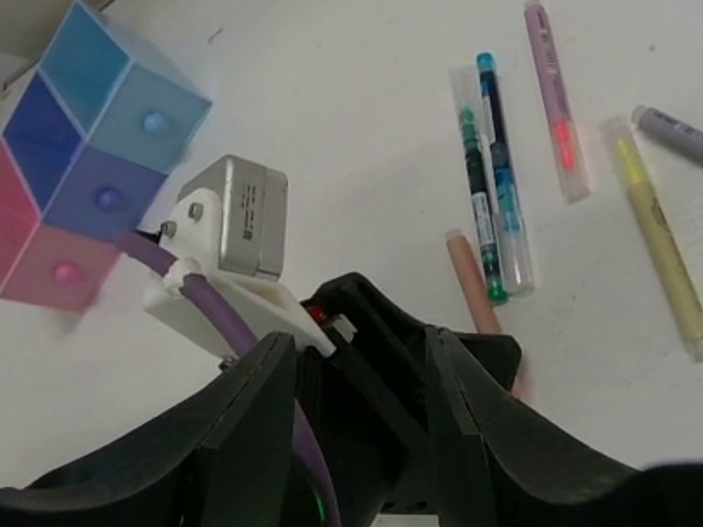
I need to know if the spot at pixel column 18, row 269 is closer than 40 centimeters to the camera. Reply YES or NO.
NO.
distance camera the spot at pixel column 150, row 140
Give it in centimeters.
Approximately 55.7 centimeters.
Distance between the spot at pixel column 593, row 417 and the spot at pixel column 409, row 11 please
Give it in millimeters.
Approximately 283 millimeters.
